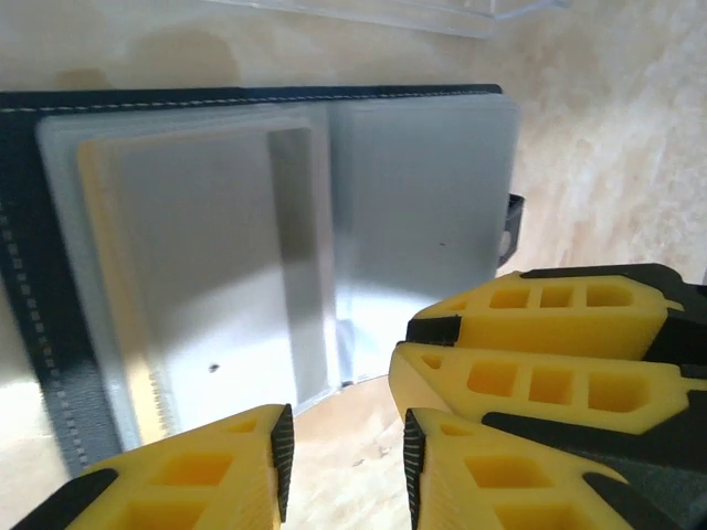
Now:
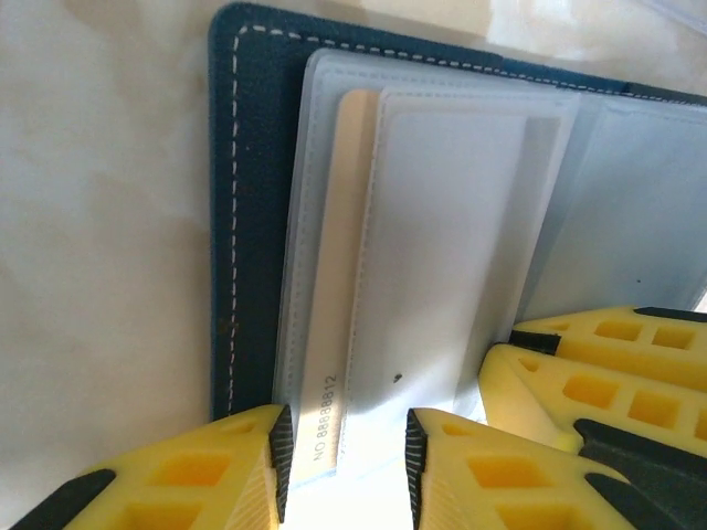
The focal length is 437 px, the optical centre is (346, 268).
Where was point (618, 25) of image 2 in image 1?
[367, 44]
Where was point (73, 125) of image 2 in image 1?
out of view
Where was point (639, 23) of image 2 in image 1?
[387, 39]
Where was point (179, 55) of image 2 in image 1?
out of view
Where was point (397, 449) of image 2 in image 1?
hidden
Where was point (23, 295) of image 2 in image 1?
out of view
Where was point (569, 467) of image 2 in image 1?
on the gripper
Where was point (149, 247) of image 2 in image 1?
out of view
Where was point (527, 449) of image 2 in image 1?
on the gripper
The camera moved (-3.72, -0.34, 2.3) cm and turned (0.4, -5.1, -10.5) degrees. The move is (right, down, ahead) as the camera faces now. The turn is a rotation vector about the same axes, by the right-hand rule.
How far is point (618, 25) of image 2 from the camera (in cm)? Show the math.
Same point in image 1: (367, 44)
Lens distortion: small
Without the rotation = (367, 44) rotated by (-0.4, 5.1, 10.5) degrees = (447, 56)
Parallax in x = 447 − 618 = -171 px
Pixels from centre = 447 − 346 = 101 px
Depth = (focal length × move right − pixels from centre × move ahead) / parallax = (437 × (-3.72) − 101 × 2.3) / (-171) = (-1625.64 − 232.3) / (-171) = -1857.94 / (-171) = 10.9 cm
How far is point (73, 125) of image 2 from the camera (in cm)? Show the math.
Same point in image 1: out of view, so can't triangulate
Depth by eye ≈ 6.0 cm
